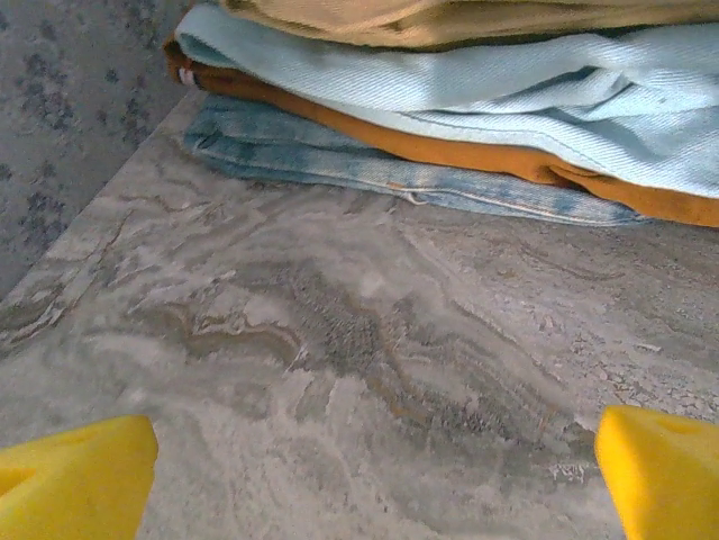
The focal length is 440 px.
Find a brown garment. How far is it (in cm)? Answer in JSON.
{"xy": [378, 23], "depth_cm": 16.8}
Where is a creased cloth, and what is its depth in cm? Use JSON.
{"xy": [245, 140], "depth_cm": 25.0}
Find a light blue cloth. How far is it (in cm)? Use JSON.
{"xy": [625, 107], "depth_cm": 19.0}
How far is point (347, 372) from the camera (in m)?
0.186
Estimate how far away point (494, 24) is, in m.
0.162
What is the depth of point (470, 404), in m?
0.175
